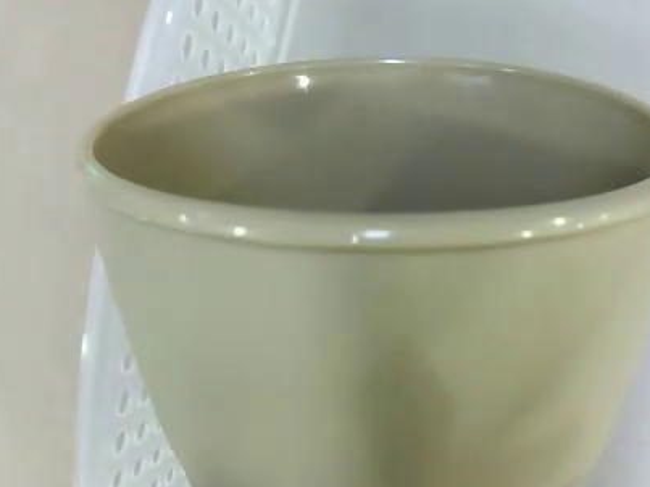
Estimate how far from the lens the spot at 436,13 is.
=> ~21.1 centimeters
What is the true 3D distance from the spot at 549,4 to the spot at 436,13?
=> ~4.5 centimeters
in the picture how much farther away the spot at 37,65 is than the spot at 516,145
=> ~12.7 centimeters
Please determine whether the spot at 83,49 is closer to the camera than the spot at 429,363. True or false?
=> False
From the camera, how far is the spot at 549,4?
=> ~20.5 centimeters
Please tell me the depth of the spot at 633,455 as seen from the camera.
=> ~18.5 centimeters
